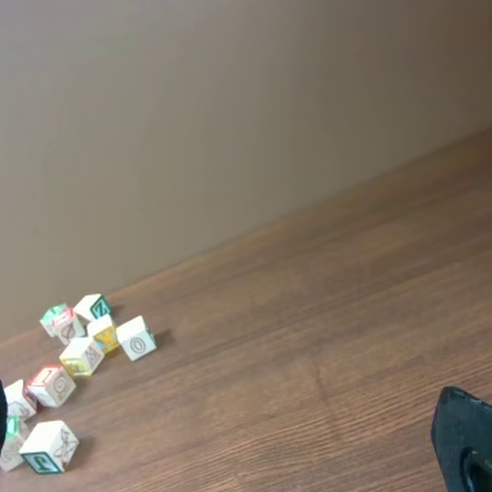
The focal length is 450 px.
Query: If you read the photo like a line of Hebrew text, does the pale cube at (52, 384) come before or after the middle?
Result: After
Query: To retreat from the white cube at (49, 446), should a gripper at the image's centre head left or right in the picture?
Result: Right
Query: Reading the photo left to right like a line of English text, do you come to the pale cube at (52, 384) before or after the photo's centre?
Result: Before
